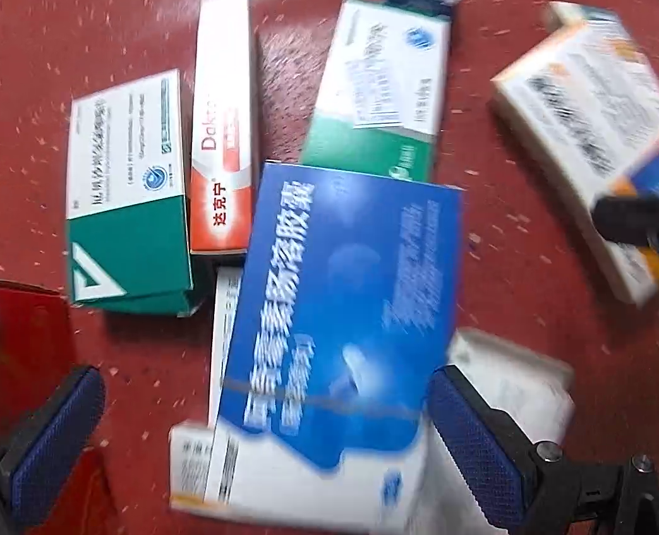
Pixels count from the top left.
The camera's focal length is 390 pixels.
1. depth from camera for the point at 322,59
19.6 cm.
